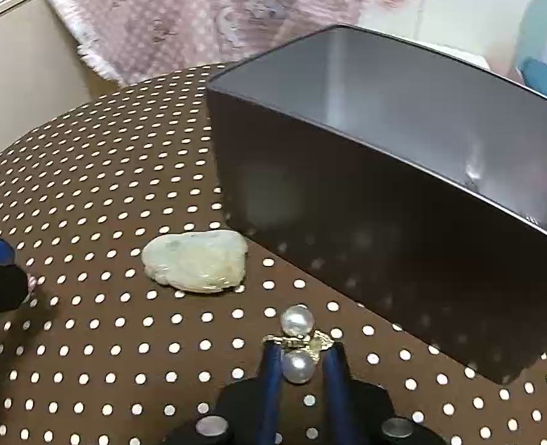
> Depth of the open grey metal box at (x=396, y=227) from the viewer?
Approximately 10.7 centimeters.
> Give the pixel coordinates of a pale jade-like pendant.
(x=196, y=261)
